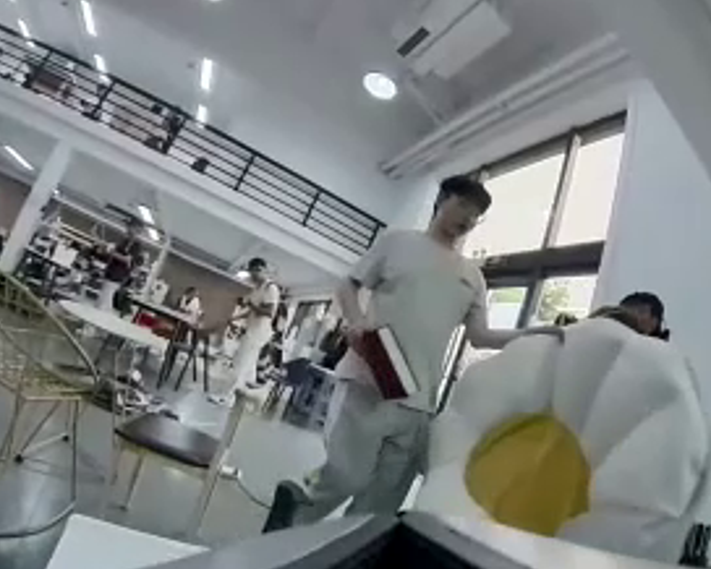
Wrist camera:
Q: Which is the closer of the two, point 152,3 or point 694,160?
A: point 694,160
Q: point 270,413 or point 644,118 nearer to camera
A: point 644,118
Q: Does point 623,233 or point 304,442 sit farther from the camera?
A: point 304,442
Q: Check whether the distance from the camera to point 458,306 is below 3 meters.
A: Yes
